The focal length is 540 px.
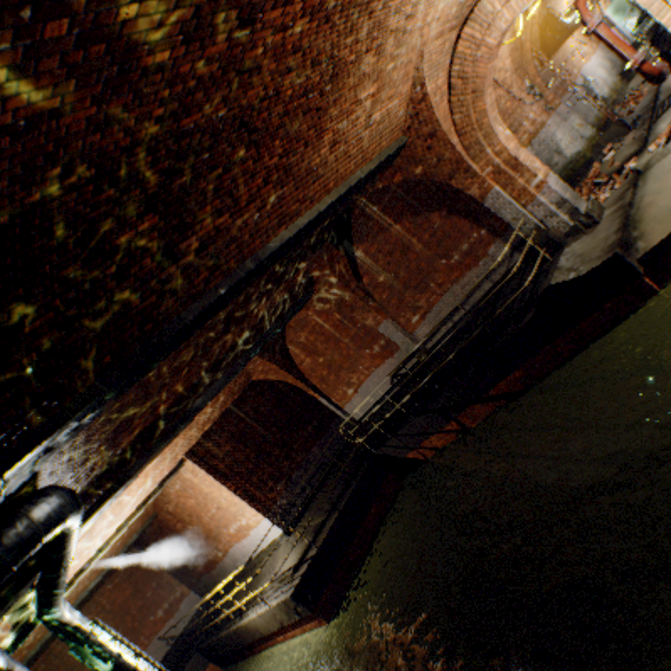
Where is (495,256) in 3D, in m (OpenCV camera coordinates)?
(3.95, -1.87, 13.30)

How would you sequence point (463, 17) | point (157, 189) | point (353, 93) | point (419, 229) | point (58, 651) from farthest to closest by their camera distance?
point (58, 651), point (419, 229), point (463, 17), point (353, 93), point (157, 189)

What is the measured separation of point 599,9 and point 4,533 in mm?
32622

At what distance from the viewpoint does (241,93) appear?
508 cm

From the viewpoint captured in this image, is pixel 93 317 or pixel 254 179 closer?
pixel 93 317

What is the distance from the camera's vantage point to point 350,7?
19.0ft

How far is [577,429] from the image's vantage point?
1215cm

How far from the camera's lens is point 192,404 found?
451 inches

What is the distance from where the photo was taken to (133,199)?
4.66 metres

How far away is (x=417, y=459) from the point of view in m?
15.4

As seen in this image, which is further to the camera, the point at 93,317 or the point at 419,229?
the point at 419,229

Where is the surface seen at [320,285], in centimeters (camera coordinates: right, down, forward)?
(-38, -131, 1507)

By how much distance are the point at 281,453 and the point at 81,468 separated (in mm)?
9276

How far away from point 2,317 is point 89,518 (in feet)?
21.5

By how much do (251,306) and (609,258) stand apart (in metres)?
7.05

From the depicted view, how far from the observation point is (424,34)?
30.2 feet

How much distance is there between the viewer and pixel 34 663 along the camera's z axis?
63.0 ft

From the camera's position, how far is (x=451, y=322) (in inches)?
588

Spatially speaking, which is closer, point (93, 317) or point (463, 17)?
point (93, 317)

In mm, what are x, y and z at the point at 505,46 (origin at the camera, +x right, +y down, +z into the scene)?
(4549, -7576, 14938)

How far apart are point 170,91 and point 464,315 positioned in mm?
11479

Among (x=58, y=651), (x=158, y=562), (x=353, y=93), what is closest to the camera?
(x=353, y=93)

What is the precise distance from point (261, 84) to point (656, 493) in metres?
11.3
